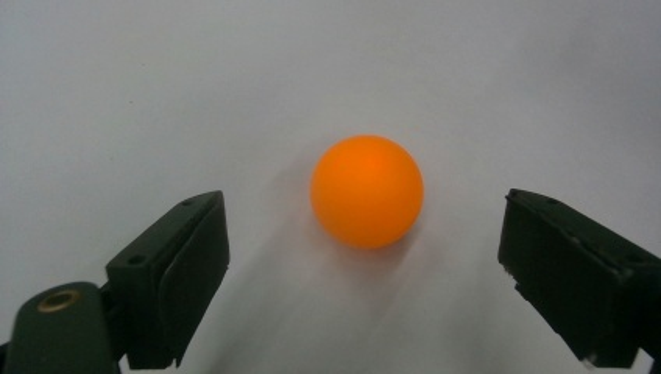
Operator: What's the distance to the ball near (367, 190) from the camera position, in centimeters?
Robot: 11
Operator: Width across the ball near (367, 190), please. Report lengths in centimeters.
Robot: 4
